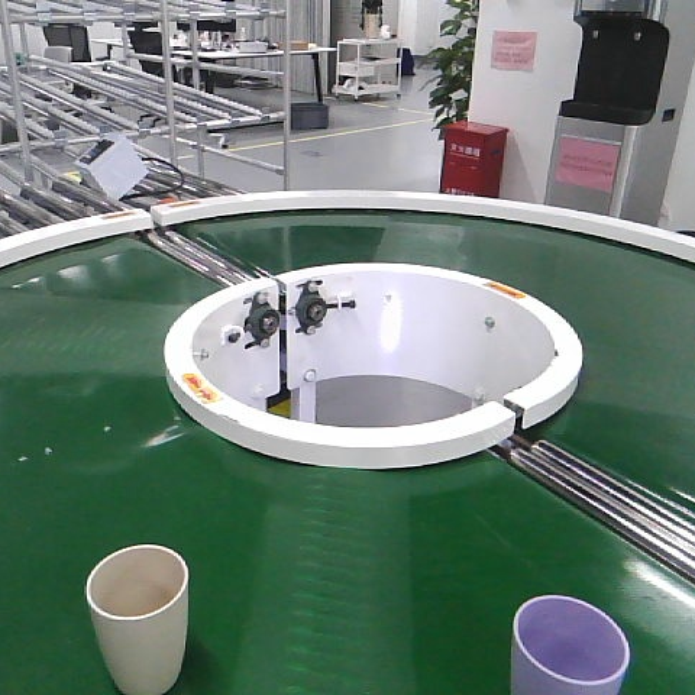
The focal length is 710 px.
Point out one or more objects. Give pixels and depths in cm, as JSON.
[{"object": "grey water dispenser", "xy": [614, 149], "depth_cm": 328.4}, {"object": "steel roller rack", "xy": [10, 116], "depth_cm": 238.0}, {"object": "white control box", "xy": [115, 170], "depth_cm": 207.8}, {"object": "green circular conveyor belt", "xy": [2, 437], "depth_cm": 93.6}]
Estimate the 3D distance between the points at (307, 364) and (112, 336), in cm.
39.6
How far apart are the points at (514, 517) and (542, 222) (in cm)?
110.1
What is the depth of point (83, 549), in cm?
74.8
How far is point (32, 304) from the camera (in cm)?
130.5
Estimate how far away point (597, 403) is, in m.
1.007
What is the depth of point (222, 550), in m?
0.739
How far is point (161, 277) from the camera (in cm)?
143.4
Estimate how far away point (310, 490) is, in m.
0.824
